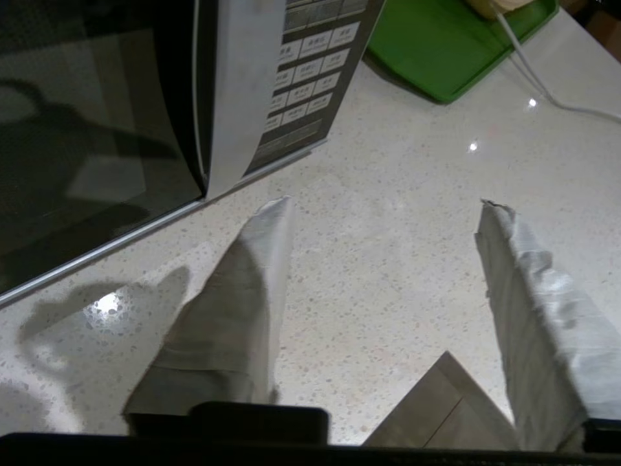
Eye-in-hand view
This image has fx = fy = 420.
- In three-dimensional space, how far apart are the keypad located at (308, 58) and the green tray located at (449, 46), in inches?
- Roughly 14.1 inches.
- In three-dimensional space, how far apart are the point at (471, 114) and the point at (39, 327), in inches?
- Roughly 18.4 inches.
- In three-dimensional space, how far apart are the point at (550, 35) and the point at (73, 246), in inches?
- Roughly 26.4 inches.
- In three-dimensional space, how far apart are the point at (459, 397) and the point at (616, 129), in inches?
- Roughly 17.9 inches.
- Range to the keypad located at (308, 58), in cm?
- Roughly 25.0 centimeters.
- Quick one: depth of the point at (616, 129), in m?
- Roughly 0.533 meters.
